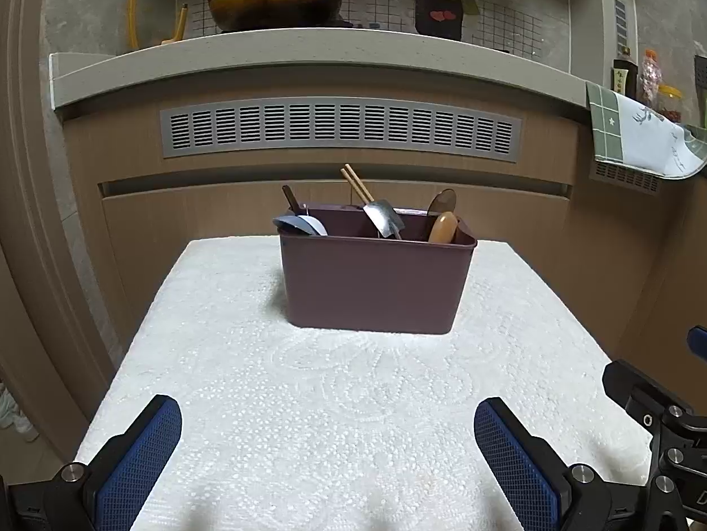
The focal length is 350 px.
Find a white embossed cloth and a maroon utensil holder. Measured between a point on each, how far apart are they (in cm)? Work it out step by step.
White embossed cloth: at (314, 436), depth ≈ 24.9 cm
Maroon utensil holder: at (351, 278), depth ≈ 32.5 cm
Difference in the image plane ≈ 12.8 cm
Depth difference = 32.5 - 24.9 = 7.6 cm
Straight-line distance = sqrt(difference in the image plane^2 + depth difference^2) = sqrt(12.8^2 + 7.6^2) = 14.9 cm
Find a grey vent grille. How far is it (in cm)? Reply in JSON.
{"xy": [320, 120], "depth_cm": 47.2}
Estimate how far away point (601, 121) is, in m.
0.415
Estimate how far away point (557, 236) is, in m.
0.581
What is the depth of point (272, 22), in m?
0.536
